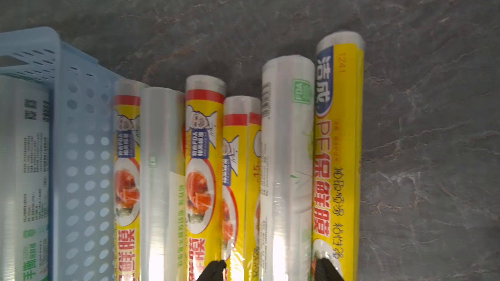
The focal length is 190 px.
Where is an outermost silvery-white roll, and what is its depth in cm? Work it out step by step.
Pixel: (287, 76)
Endpoints: (260, 199), (312, 200)
Size in pixels = √((312 − 260)² + (200 − 199)²) = 52 px
Physical size ≈ 4.5 cm
Depth = focal length × physical size ÷ size in pixels = 190 × 4.5 ÷ 52 = 16.4 cm
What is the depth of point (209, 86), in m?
0.191
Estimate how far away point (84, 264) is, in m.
0.193
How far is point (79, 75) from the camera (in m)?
0.182
